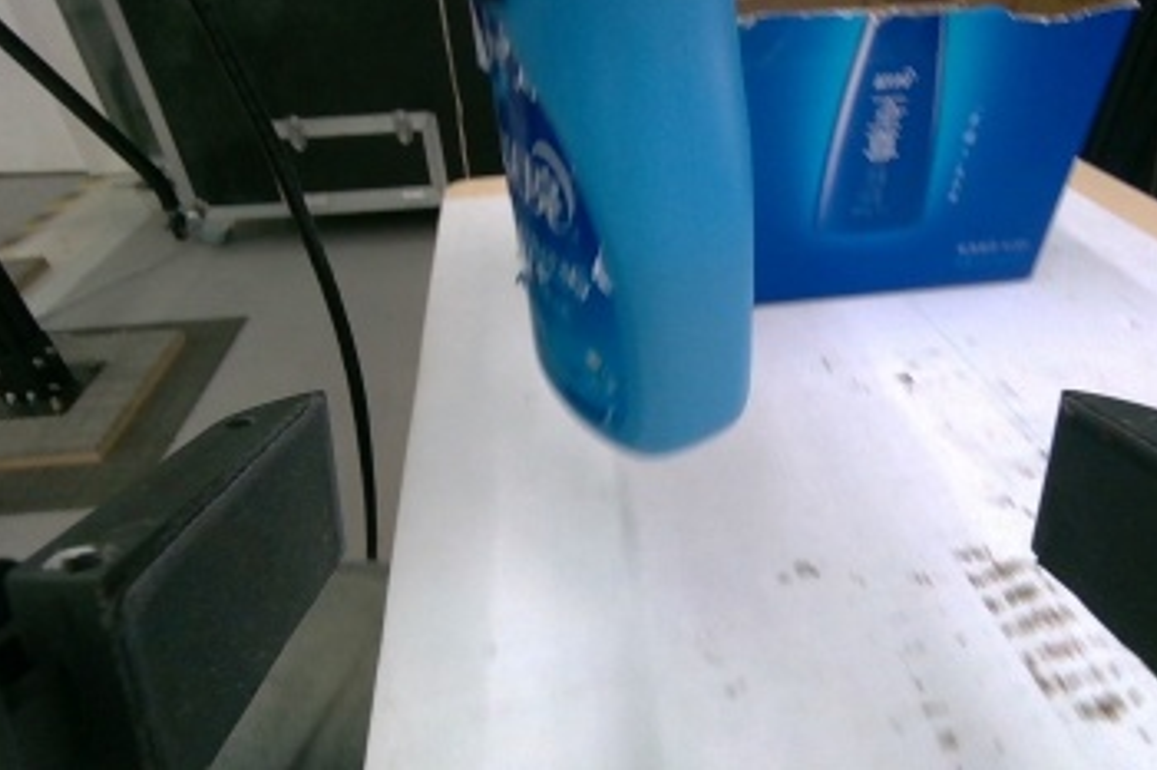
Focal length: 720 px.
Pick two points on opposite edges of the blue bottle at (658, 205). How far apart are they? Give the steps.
Real span ≈ 5.1 cm
Edges: (516, 221), (749, 196)
Span in the image = √((749 - 516)² + (221 - 196)²) = 234 px
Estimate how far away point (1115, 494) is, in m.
0.079
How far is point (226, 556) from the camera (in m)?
0.067
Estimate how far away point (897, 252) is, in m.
0.430
